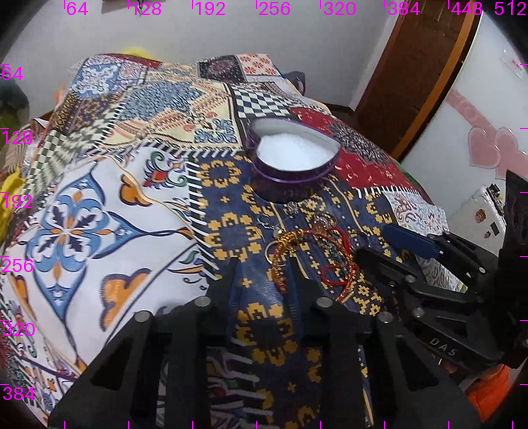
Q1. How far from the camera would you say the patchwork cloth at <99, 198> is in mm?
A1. 113 mm.

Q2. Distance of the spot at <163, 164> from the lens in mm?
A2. 174 mm.

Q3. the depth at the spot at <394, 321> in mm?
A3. 60 mm.

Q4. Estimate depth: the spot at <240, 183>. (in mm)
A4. 182 mm.

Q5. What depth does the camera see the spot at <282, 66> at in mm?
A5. 1278 mm.

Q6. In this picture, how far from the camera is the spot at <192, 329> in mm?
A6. 61 mm.

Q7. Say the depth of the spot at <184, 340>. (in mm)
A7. 56 mm.

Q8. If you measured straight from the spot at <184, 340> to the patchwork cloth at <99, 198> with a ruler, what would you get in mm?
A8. 123 mm.

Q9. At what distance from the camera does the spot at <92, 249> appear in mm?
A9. 85 mm.

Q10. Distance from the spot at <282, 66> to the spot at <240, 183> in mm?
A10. 1571 mm.

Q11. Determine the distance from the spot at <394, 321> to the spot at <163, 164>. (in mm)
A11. 208 mm.

